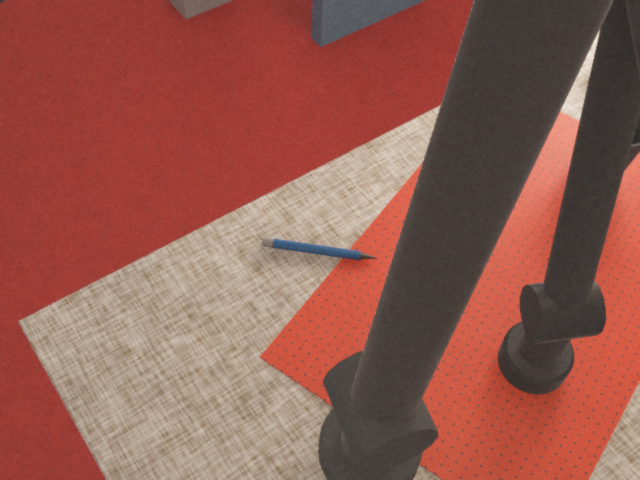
For the spot at pixel 27,313 versus the marker seen at 315,249, the deeper object is the spot at pixel 27,313.
The distance between the lens and the spot at pixel 567,223 is 73.4 cm.
The estimated depth of the spot at pixel 422,435 from the camera is 72.3 cm.
The depth of the spot at pixel 604,38 is 62.7 cm.
Relative to the camera, the spot at pixel 314,142 sits at a depth of 234.0 cm.
The z-distance from the camera to the spot at pixel 427,222 is 50.0 cm.
The depth at the spot at pixel 552,325 is 78.9 cm.
